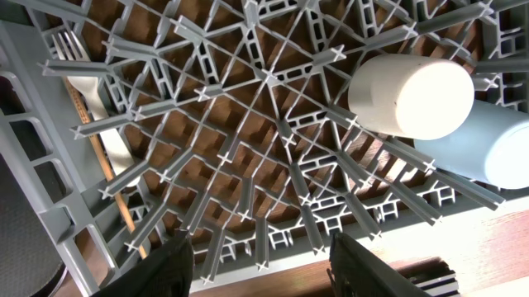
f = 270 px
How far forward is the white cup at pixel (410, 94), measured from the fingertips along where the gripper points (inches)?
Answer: 4.6
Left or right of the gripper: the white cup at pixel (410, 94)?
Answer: right
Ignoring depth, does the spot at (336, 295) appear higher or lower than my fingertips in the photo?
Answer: lower
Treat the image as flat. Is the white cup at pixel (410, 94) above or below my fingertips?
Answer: above
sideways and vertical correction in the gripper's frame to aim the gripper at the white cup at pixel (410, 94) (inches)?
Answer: right: 4.1, then up: 1.1
